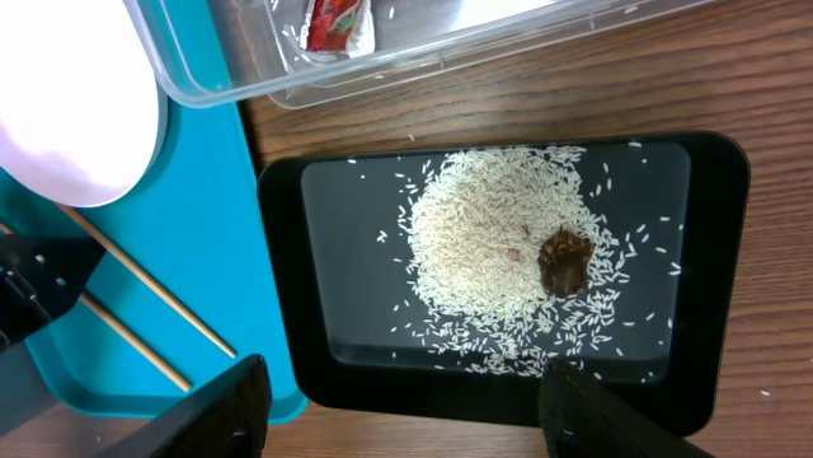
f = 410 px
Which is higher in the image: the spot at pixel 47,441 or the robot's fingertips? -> the robot's fingertips
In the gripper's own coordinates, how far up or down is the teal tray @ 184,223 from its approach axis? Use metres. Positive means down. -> 0.063
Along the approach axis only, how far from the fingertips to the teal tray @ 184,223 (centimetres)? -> 23.0
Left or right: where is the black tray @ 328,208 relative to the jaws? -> left
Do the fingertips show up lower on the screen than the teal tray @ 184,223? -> yes
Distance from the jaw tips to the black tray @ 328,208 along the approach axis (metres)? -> 0.203
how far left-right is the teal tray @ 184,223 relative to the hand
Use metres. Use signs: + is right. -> -0.178
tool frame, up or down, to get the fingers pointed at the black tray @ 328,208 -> down
